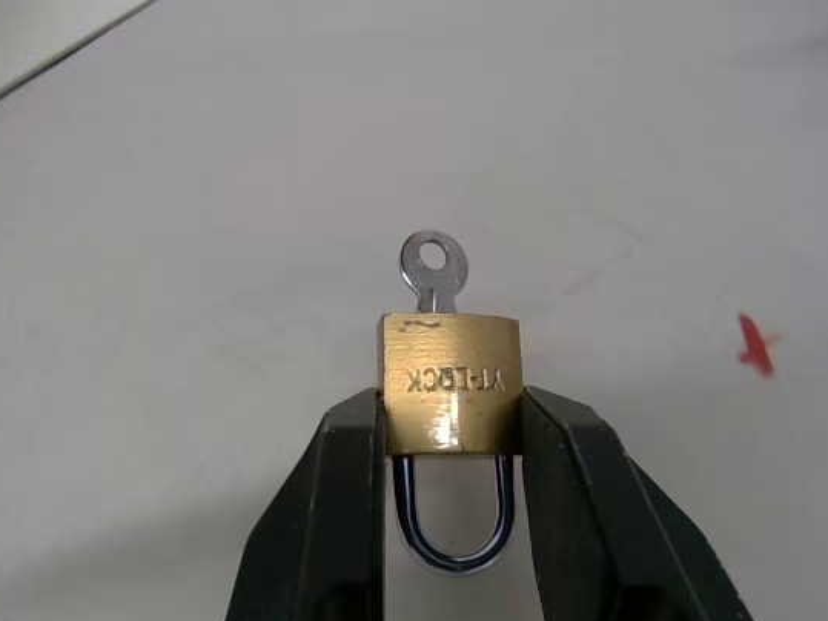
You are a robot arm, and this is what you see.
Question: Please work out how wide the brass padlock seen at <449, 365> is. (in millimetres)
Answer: 22 mm

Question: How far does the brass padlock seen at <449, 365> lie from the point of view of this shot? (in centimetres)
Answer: 10.1 cm

